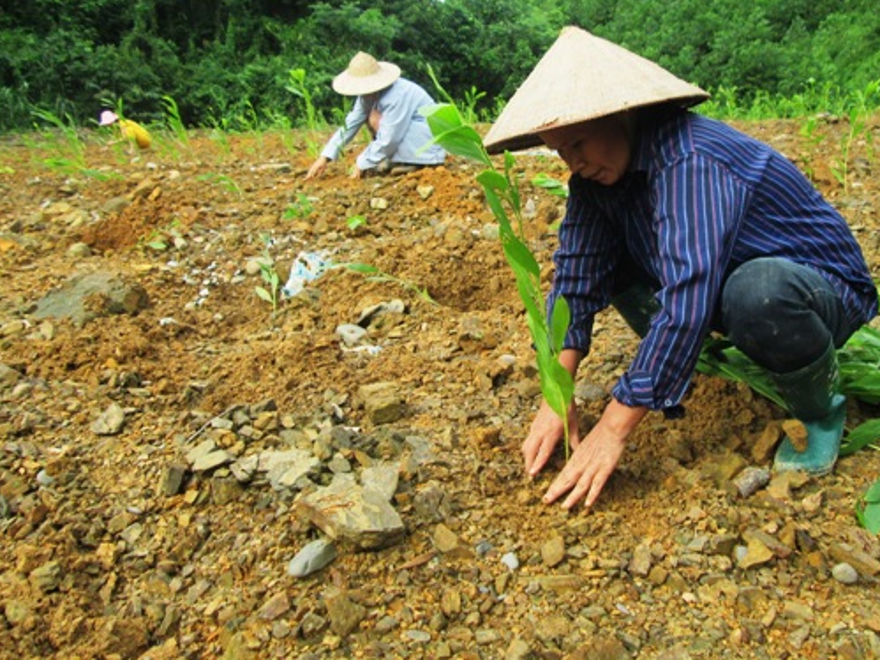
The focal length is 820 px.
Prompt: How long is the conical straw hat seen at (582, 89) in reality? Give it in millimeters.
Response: Maybe 414 millimeters.

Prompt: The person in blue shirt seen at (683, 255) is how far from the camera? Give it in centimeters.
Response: Its depth is about 148 centimeters.

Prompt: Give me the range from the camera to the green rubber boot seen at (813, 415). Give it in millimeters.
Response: 1697 millimeters.

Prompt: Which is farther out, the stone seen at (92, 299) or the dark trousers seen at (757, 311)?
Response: The stone, I'd say.

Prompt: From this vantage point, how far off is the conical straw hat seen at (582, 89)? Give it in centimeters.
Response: I'd estimate 153 centimeters.

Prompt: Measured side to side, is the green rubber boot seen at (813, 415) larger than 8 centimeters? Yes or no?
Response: yes

